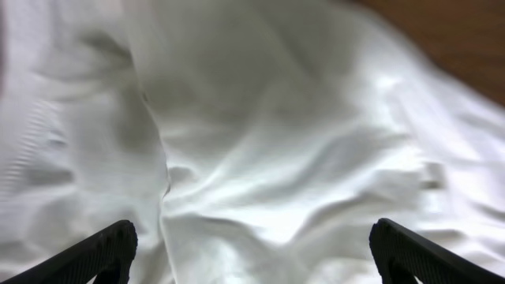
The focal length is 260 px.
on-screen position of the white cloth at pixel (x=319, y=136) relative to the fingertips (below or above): above
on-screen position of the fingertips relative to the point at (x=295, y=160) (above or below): below
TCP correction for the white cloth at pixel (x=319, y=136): 4.4 cm right, 0.0 cm up
